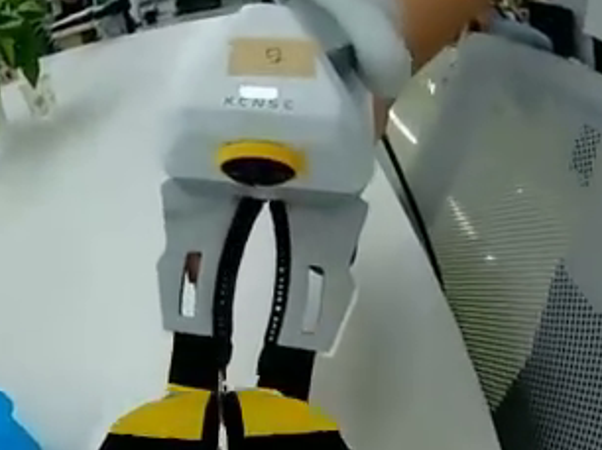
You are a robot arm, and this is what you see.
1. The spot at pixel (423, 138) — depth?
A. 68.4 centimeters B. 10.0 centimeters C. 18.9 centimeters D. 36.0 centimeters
D. 36.0 centimeters
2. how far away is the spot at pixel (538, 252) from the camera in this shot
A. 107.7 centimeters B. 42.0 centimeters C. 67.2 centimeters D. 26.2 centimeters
D. 26.2 centimeters
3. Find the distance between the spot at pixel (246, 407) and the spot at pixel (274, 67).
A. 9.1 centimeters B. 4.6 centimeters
A. 9.1 centimeters
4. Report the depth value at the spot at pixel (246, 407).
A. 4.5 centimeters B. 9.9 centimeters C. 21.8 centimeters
B. 9.9 centimeters
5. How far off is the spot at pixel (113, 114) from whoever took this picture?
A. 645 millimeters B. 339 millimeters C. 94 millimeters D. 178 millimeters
A. 645 millimeters
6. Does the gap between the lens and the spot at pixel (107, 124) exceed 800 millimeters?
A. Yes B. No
B. No
